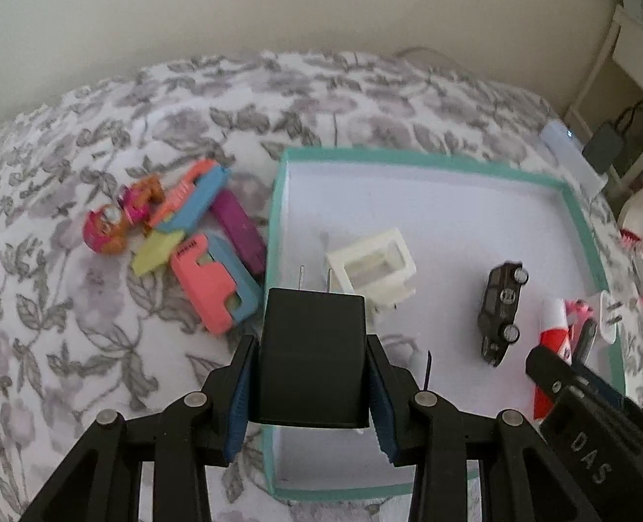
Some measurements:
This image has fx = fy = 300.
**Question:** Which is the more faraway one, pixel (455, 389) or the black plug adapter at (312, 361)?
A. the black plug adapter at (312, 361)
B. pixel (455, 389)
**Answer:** B

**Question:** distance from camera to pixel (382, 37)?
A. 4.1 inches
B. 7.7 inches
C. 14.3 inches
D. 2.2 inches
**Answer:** C

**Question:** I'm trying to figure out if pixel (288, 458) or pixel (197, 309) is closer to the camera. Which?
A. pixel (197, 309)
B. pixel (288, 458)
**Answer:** B

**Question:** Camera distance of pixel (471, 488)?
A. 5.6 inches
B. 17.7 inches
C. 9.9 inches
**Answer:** A

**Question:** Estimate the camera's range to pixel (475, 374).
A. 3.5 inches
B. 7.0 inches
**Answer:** B

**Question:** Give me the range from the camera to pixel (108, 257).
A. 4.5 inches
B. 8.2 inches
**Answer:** B

